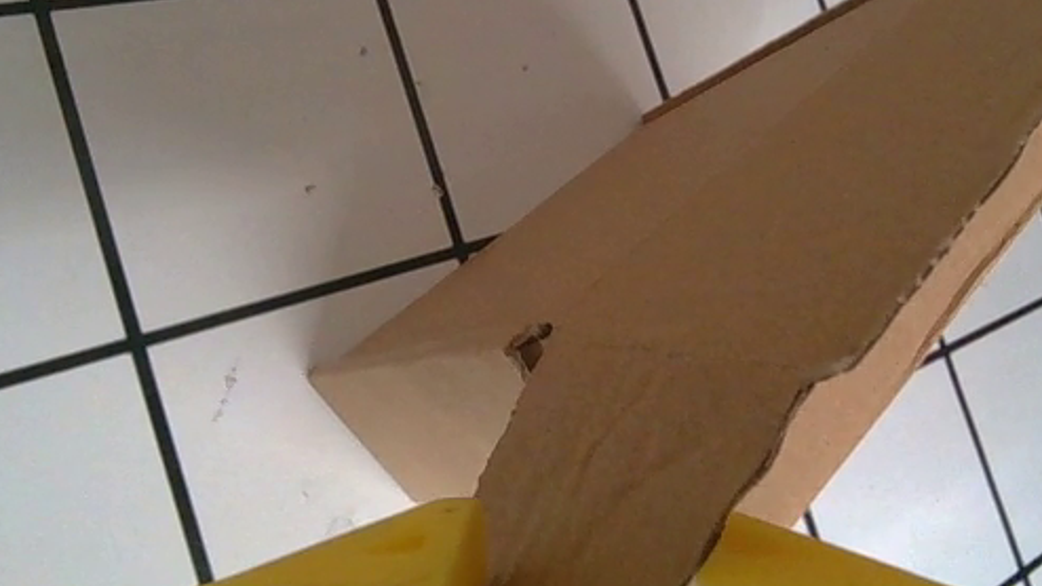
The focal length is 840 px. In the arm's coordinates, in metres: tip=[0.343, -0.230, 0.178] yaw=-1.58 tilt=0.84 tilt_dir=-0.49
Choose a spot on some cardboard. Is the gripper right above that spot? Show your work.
Cardboard: at (652, 418)
Where the gripper would land: (569, 538)
Gap right in the image ≈ 0.004 m
Gap up in the image ≈ 0.013 m
Image right, in the arm's axes = (cos(yaw), sin(yaw)) = (cos(-1.58), sin(-1.58)) = (-0.009, -1.000)
Image up, in the arm's axes = (-sin(yaw), cos(yaw)) = (1.000, -0.009)
Move = gap right * image right + gap up * image up = 0.004 * (-0.009, -1.000) + 0.013 * (1.000, -0.009) = (0.013, -0.004) m
Target = tip + move = (0.343, -0.230) + (0.013, -0.004) = (0.356, -0.234) m
Distance to move = sqrt(0.013^2 + (-0.004)^2) = 0.014 m
Lined up (within 0.02 m)? 0.014 < 0.02, so yes
